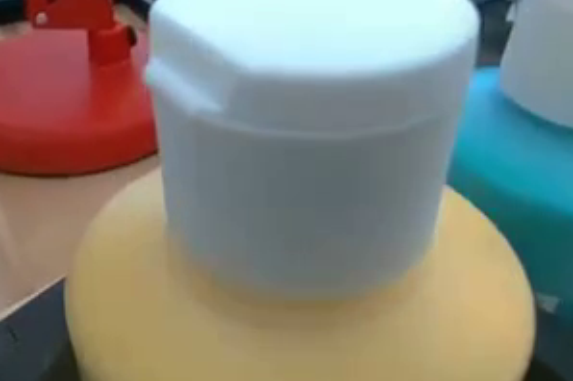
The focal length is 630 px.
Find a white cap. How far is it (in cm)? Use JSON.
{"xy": [310, 66], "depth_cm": 5.1}
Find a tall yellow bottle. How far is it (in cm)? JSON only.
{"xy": [297, 306], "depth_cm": 6.4}
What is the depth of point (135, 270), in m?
0.072
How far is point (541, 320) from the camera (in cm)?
7.7
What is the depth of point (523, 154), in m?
0.098
